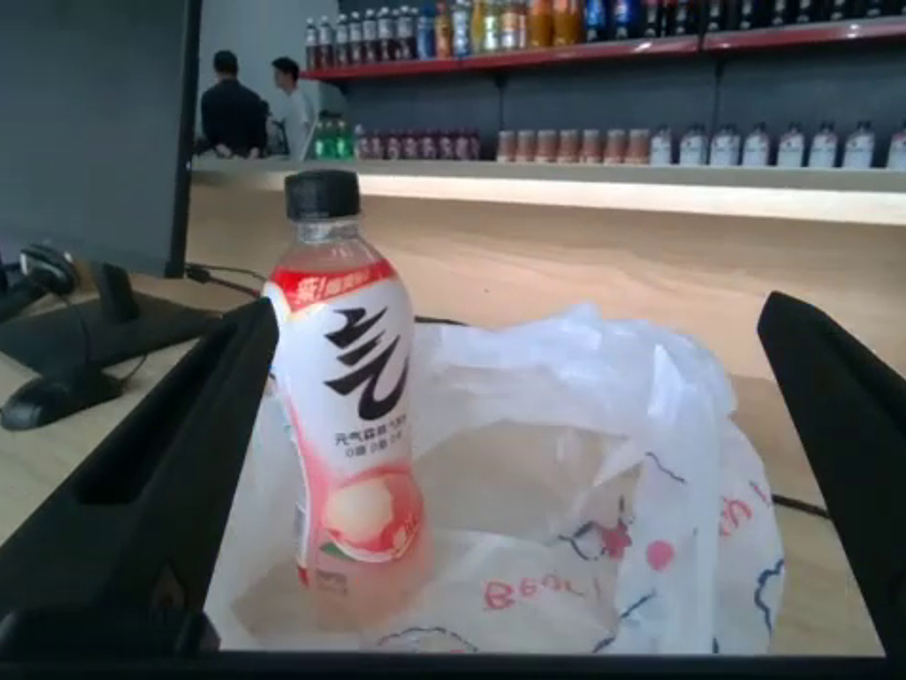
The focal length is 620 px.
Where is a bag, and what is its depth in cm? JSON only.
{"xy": [635, 437], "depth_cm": 30.7}
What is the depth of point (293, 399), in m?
0.265
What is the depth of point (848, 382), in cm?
9.7
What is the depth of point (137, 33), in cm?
52.6
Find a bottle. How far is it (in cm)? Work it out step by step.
Location: (348, 456)
Endpoints: (330, 169), (360, 597)
Apparent size = sqrt((360 - 330)^2 + (597 - 169)^2) = 429 px
Real size ≈ 19.6 cm
Depth = focal length * real size / apparent size = 620 * 19.6 / 429 = 28.3 cm
